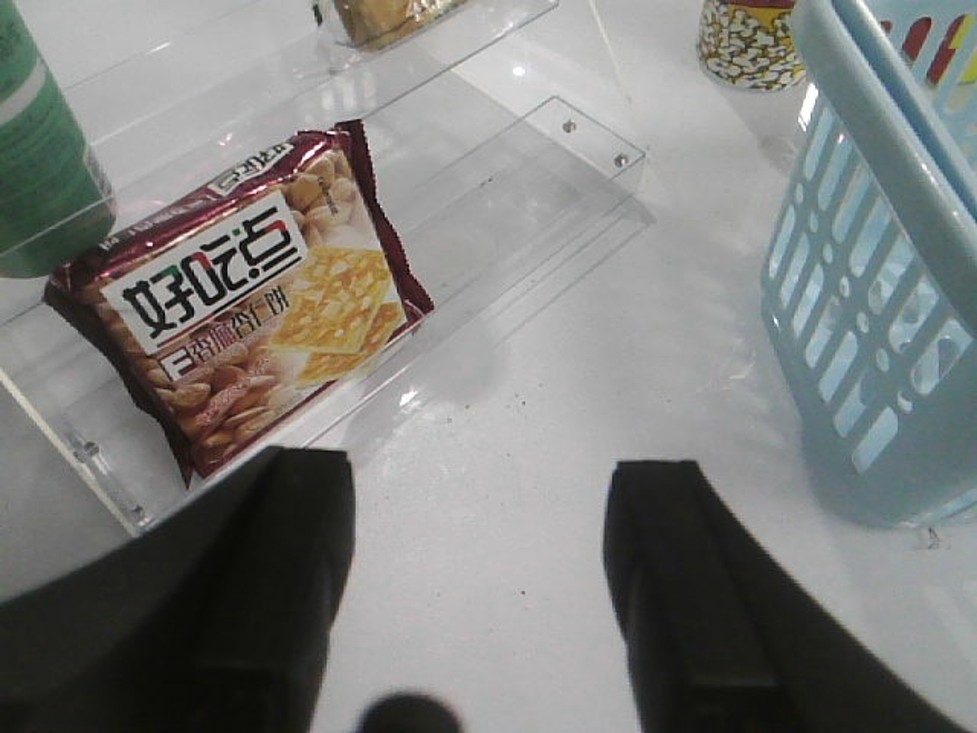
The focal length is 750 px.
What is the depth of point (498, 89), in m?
0.551
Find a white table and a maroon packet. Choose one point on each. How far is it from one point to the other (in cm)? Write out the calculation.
White table: at (535, 460), depth ~ 38.0 cm
Maroon packet: at (252, 313), depth ~ 32.7 cm
Offset in the image plane ~ 14.6 cm
Depth offset = 38.0 - 32.7 = 5.3 cm
Total distance = sqrt(offset in the image plane**2 + depth offset**2) = sqrt(14.6**2 + 5.3**2) = 15.5 cm
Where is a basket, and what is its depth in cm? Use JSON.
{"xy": [878, 306], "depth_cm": 30.5}
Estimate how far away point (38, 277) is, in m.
0.305
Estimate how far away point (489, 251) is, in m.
0.461
